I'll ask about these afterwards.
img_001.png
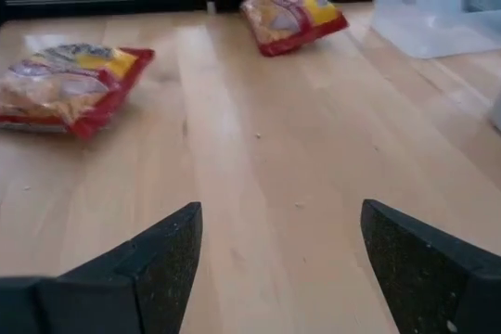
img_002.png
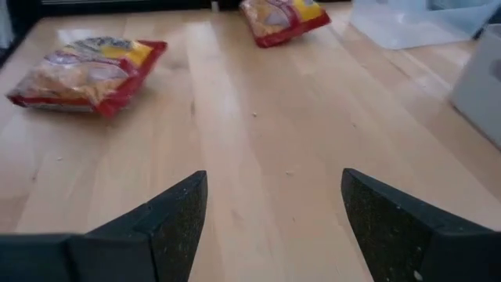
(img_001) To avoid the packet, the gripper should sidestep right.
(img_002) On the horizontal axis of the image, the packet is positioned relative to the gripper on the left.
